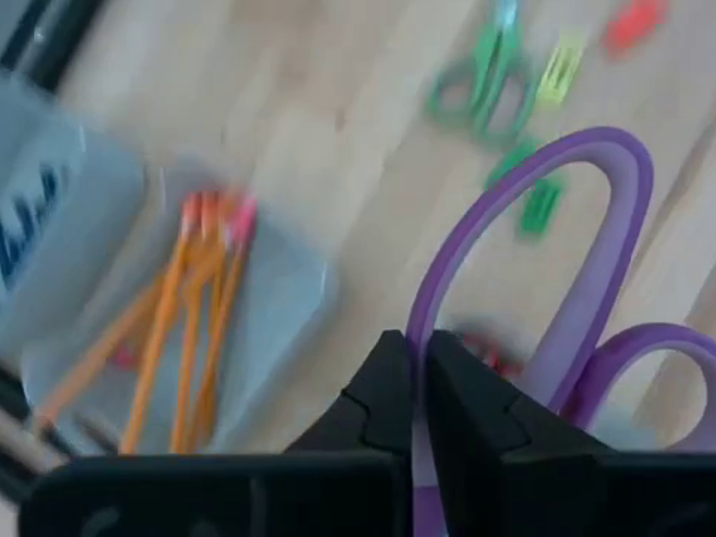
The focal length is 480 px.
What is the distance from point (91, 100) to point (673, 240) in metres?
0.479

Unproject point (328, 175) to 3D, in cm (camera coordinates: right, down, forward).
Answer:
(-2.3, -7.3, 37.9)

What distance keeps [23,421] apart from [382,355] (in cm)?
42.9

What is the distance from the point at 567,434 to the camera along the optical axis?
2.41 inches

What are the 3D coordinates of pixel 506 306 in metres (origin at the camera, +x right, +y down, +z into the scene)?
(0.107, 0.027, 0.344)

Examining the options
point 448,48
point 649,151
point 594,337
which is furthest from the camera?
point 448,48

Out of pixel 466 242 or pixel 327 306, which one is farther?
pixel 327 306

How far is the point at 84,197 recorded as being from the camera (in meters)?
0.346

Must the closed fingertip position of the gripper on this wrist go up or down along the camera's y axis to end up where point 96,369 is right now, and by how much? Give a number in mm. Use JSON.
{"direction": "down", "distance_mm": 47}

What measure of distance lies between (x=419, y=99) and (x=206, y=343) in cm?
24.7

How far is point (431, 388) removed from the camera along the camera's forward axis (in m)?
0.087

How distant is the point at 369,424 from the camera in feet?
0.212

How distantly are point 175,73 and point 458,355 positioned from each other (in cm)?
40.9

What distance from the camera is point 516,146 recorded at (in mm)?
355

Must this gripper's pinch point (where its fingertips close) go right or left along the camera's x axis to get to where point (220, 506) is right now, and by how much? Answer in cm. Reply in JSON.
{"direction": "left", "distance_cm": 2.4}

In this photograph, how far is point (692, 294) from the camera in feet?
1.057

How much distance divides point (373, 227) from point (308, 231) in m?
0.052

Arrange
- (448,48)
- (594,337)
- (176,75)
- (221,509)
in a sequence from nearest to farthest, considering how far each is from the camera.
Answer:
(221,509)
(594,337)
(448,48)
(176,75)

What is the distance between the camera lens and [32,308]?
356mm

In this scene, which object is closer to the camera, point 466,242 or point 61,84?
point 466,242

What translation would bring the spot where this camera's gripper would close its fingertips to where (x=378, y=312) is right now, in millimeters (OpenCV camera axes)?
(2, 13, 252)

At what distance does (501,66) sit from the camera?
0.363 meters

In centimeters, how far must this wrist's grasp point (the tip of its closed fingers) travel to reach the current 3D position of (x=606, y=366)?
4.5

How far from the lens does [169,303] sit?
32.9 cm

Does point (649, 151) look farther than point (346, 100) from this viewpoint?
No

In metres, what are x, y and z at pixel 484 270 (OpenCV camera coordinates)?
(0.092, 0.002, 0.350)
